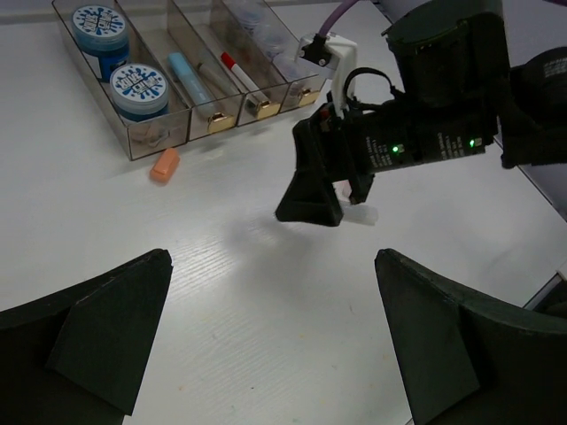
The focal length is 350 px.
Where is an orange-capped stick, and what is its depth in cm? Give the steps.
Pixel: (164, 168)
Edge pixels: (155, 181), (176, 151)
Span in the image = √((176 - 155)² + (181 - 151)²) = 37 px
Real span ≈ 4.6 cm
Distance from the camera = focal length · real span / span in the image = 350 · 4.6 / 37 = 43.5 cm
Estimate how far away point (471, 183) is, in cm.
61.2
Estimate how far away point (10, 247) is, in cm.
33.8
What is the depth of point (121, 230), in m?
0.38
